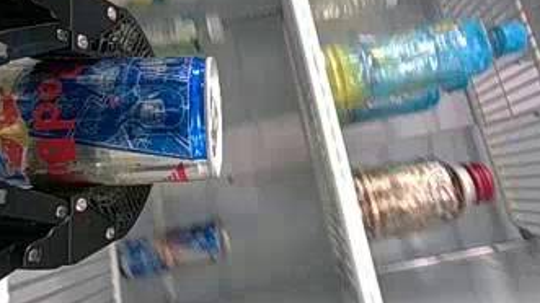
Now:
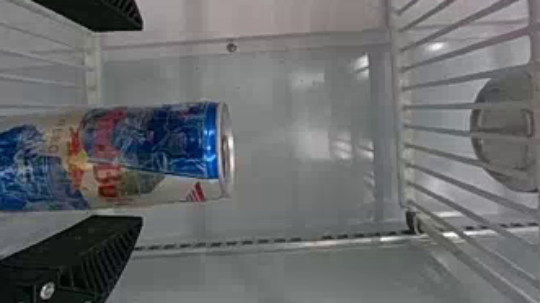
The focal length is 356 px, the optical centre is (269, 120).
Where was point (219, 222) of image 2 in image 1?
[234, 283]
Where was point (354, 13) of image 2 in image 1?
[293, 153]
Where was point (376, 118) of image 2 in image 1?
[314, 209]
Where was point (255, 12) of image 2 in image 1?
[240, 160]
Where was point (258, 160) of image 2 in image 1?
[252, 242]
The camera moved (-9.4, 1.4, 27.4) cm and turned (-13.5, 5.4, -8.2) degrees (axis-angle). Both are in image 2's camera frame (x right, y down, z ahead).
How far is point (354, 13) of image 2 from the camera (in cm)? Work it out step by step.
Match in image 1: (293, 153)
Lens distortion: small
Without the rotation = (293, 153) rotated by (13.5, -5.4, 8.2) degrees = (260, 70)
Parallax in x = 260 - 354 = -94 px
Pixels from centre = 260 - 269 = -9 px
Depth = (focal length * move right - pixels from centre * move ahead) / parallax = (356 * (-9.4) - (-9) * 27.4) / (-94) = (-3346.4 - (-246.6)) / (-94) = -3099.8 / (-94) = 33.0 cm
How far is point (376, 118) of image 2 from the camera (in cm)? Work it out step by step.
Match in image 1: (314, 209)
Lens distortion: small
Without the rotation = (314, 209) rotated by (13.5, -5.4, 8.2) degrees = (273, 126)
Parallax in x = 273 - 376 = -103 px
Pixels from centre = 273 - 269 = 4 px
Depth = (focal length * move right - pixels from centre * move ahead) / parallax = (356 * (-9.4) - 4 * 27.4) / (-103) = (-3346.4 - 109.6) / (-103) = -3456 / (-103) = 33.6 cm
